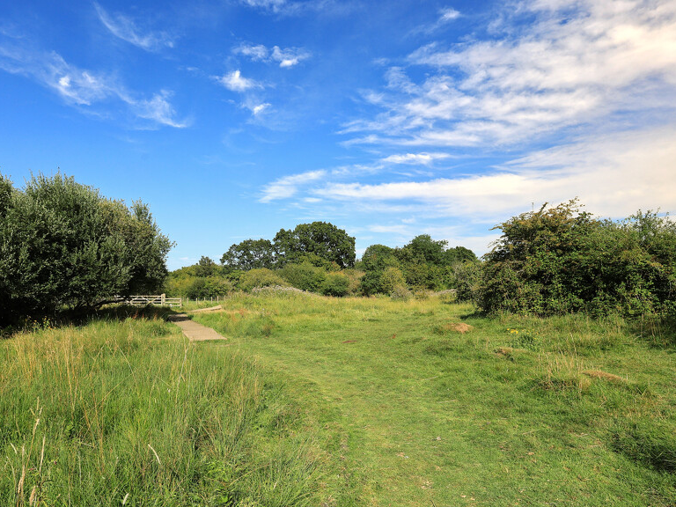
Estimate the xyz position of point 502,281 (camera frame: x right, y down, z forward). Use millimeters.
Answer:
(6113, 1057, 13606)

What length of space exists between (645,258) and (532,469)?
939cm

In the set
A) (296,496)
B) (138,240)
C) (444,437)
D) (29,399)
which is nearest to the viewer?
(296,496)

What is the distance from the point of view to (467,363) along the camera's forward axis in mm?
8177

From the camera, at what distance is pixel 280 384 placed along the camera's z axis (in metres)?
6.93

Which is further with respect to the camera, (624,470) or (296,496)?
(624,470)

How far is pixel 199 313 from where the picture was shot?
77.0 ft

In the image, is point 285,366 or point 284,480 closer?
point 284,480

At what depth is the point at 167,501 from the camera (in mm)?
2671

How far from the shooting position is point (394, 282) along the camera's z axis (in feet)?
151

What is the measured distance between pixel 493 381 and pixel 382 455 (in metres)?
3.55

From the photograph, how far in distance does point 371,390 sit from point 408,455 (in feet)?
8.94

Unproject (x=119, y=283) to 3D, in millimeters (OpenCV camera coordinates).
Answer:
(-9914, 1386, 15084)

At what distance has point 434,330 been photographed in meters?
12.2

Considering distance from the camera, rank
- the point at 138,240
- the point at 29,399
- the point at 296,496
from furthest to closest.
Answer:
1. the point at 138,240
2. the point at 29,399
3. the point at 296,496

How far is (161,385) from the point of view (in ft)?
15.6

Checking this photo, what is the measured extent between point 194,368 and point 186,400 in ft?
4.99

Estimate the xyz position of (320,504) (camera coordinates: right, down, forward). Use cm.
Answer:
(-18, 239, 331)

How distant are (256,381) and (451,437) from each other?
10.1ft

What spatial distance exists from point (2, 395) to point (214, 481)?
321 centimetres

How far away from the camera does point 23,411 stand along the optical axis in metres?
3.67

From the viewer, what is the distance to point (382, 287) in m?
47.0

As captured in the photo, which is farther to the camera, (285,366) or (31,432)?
(285,366)
